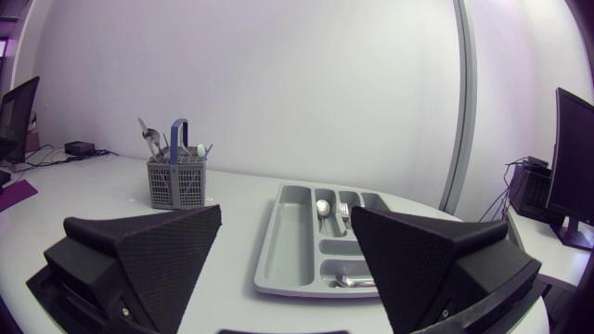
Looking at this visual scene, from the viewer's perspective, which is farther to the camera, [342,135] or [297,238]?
[342,135]

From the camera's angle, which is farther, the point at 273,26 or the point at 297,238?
the point at 273,26

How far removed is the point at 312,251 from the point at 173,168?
348mm

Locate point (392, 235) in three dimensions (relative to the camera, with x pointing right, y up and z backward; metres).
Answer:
(0.037, -0.028, -0.065)

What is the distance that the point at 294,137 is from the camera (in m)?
0.80

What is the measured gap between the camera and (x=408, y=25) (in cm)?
66.9

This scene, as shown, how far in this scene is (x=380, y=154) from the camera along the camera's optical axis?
788 mm

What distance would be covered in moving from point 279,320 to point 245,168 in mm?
656

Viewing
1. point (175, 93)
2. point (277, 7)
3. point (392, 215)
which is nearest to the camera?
point (392, 215)

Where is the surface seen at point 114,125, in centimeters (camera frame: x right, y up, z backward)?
(-90.9, 16.1, -81.8)

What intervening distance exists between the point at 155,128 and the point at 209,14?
1.825 ft

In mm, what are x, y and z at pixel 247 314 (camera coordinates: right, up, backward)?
(-54, -207, -217)

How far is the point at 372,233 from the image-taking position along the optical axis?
7.9cm

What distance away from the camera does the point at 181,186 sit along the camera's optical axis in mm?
451

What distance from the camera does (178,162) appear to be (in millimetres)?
442

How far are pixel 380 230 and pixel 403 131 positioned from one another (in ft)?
2.70

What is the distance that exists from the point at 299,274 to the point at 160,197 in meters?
0.37

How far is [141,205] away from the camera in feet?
1.46

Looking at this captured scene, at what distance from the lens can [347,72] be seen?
0.74 meters

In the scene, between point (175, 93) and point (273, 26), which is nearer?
point (273, 26)

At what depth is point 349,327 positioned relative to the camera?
0.660ft

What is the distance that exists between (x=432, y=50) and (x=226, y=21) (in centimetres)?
88.4

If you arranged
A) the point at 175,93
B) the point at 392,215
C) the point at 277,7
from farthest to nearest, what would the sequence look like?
the point at 175,93
the point at 277,7
the point at 392,215
